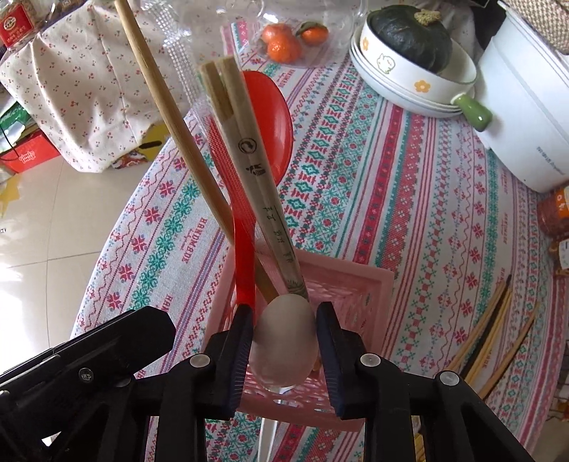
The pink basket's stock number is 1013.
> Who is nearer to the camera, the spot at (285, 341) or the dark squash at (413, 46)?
spot at (285, 341)
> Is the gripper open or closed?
open
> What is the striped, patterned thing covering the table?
a tablecloth
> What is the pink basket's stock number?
1013
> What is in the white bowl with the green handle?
a dark green squash
